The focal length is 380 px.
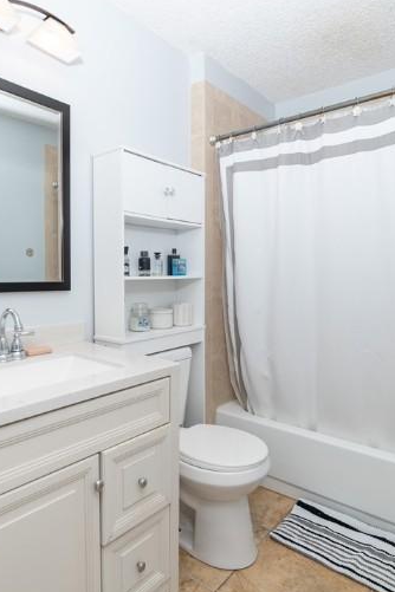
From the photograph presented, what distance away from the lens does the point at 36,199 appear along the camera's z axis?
1.50 m

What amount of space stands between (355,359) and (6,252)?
162 cm

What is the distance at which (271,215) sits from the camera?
2.13 m

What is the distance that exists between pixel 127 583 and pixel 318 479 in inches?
44.7

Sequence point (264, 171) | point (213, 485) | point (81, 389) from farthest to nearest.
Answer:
point (264, 171) > point (213, 485) > point (81, 389)

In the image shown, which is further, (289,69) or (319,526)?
(289,69)

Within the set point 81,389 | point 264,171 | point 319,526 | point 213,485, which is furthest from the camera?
point 264,171

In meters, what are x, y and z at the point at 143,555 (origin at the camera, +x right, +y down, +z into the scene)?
(-0.17, 0.83, 1.17)

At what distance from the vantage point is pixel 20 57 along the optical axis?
1456mm

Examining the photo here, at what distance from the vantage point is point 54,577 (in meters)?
0.92

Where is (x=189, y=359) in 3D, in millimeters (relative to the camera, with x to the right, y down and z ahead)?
(-41, 345, 2018)

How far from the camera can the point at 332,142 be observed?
1.92 meters

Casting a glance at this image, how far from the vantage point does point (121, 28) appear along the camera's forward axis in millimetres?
1836

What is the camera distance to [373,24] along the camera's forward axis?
77.1 inches

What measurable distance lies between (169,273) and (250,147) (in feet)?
2.70

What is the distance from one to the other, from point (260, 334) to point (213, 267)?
0.49 meters

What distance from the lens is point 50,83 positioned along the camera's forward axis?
1.55m

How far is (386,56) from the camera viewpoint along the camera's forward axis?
224 centimetres

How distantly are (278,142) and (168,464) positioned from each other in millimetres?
1683

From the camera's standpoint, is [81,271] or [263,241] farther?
[263,241]

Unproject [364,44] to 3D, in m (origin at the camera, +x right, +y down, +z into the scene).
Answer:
(0.89, -1.33, 2.12)

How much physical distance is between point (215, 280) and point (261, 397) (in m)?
0.74

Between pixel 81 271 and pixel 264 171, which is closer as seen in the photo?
pixel 81 271
